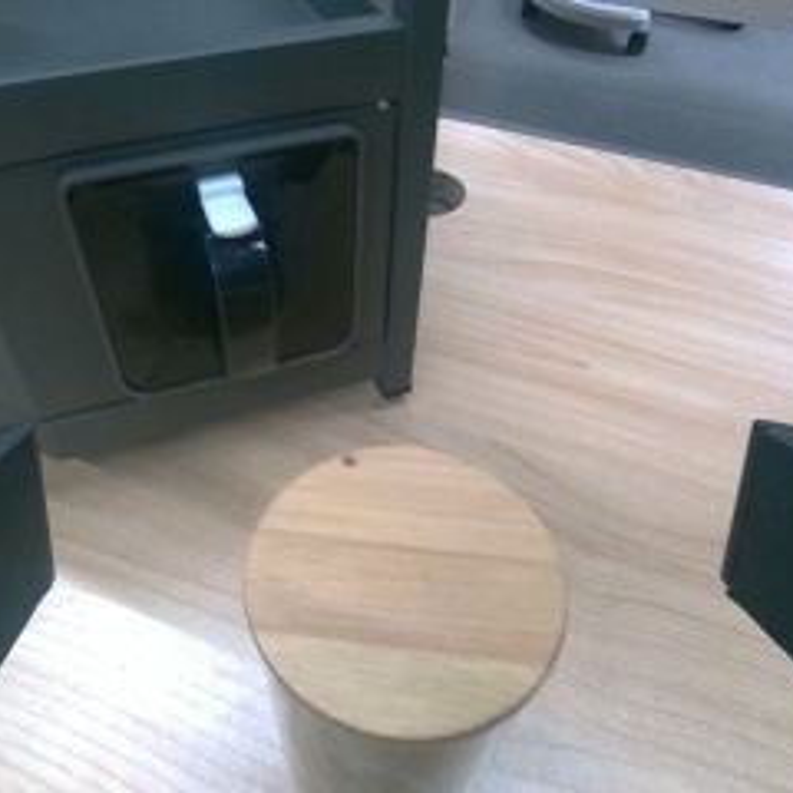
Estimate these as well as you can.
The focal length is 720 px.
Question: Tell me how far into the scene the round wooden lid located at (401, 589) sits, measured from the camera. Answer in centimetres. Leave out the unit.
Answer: 13.5

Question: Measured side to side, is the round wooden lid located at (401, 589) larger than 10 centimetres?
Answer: No.

